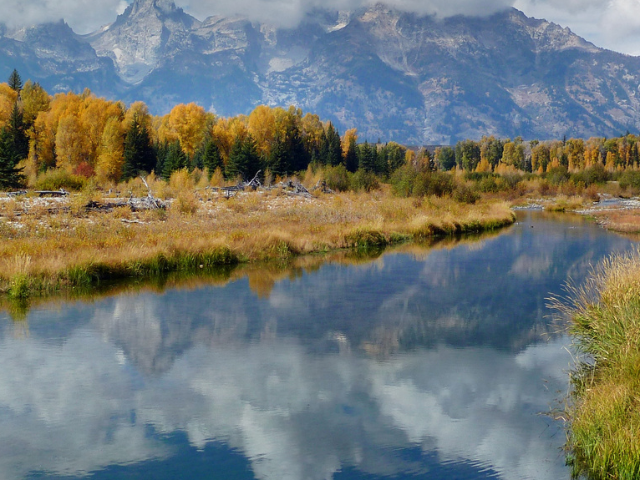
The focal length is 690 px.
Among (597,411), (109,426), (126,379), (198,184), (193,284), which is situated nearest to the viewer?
(597,411)

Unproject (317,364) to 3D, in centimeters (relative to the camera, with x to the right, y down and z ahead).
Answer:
(-2, 293, 1695)

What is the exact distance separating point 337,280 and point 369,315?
6.83 metres

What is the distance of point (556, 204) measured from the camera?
76.1m

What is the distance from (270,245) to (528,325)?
16917 millimetres

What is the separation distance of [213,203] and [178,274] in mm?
18845

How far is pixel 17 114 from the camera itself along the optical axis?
8141 centimetres

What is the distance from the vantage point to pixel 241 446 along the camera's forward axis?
1234cm

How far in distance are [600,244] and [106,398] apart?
31.9 meters

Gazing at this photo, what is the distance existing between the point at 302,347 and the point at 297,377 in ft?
8.28

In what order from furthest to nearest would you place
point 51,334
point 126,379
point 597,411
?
point 51,334 → point 126,379 → point 597,411

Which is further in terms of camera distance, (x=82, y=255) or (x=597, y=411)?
(x=82, y=255)

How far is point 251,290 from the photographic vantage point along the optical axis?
26.5 m

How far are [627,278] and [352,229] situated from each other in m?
23.6

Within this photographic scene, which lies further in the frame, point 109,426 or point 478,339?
point 478,339

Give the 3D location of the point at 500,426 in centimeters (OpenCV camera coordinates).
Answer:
(329, 337, 1266)

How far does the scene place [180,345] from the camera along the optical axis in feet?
62.1

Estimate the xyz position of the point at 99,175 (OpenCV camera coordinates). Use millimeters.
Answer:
(-25136, -7606, 81913)

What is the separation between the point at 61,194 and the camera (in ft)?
149

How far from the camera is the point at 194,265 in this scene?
31449mm

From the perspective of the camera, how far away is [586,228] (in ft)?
166

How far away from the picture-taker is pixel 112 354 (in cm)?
1807

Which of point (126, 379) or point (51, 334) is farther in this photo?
point (51, 334)
